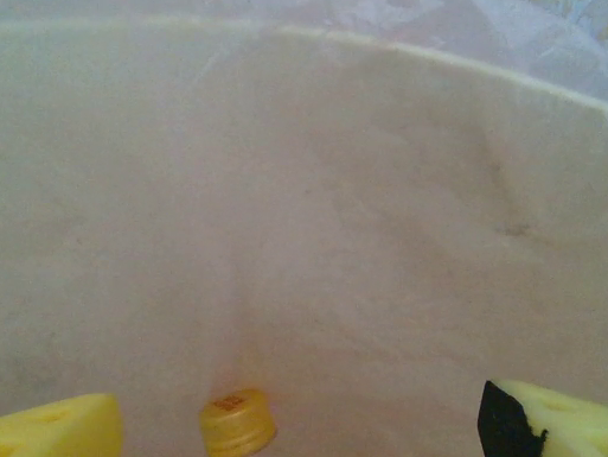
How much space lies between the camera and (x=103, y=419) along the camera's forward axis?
0.088 metres

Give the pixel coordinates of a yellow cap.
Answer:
(236,424)

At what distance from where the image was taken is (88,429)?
0.082m

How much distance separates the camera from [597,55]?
24.3cm

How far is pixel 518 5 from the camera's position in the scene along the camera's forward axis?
0.594 feet

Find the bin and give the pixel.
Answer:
(311,220)

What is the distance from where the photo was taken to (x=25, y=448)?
0.067 m

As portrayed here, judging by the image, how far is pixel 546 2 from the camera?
189mm

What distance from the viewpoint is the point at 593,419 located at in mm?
72

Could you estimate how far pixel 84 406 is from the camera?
0.082m
